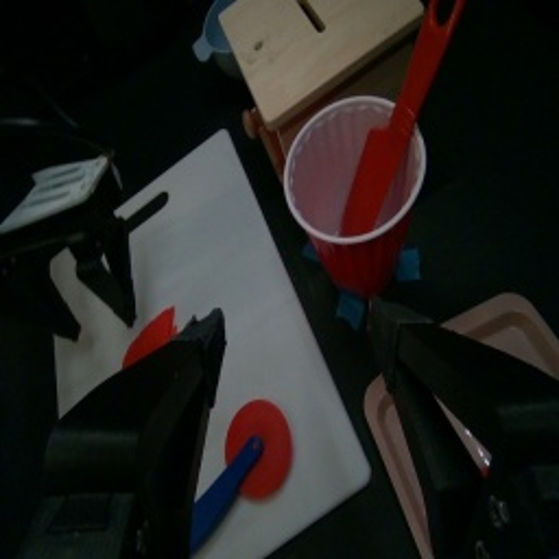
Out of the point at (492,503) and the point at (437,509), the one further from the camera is the point at (437,509).
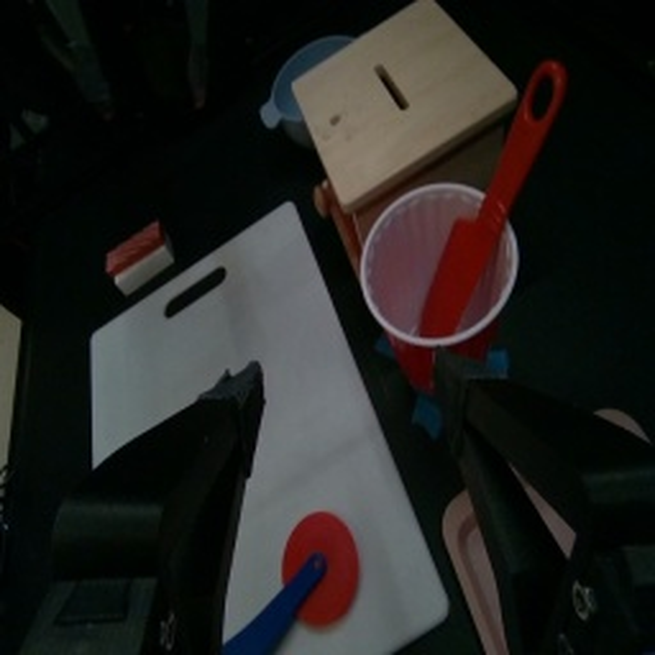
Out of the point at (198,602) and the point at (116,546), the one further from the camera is the point at (198,602).
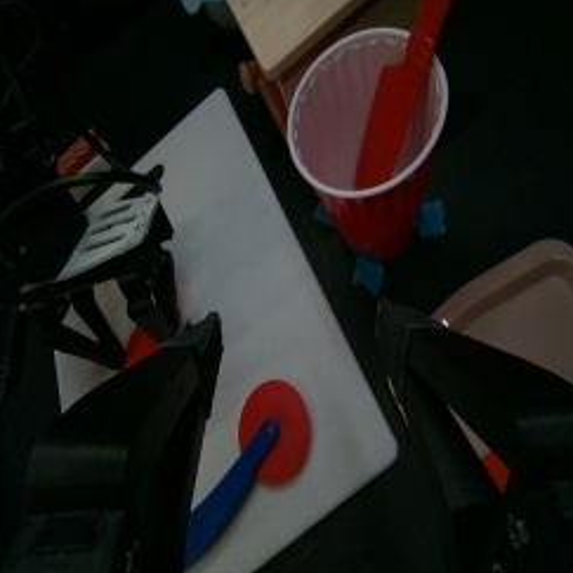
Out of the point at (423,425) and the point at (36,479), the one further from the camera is the point at (423,425).
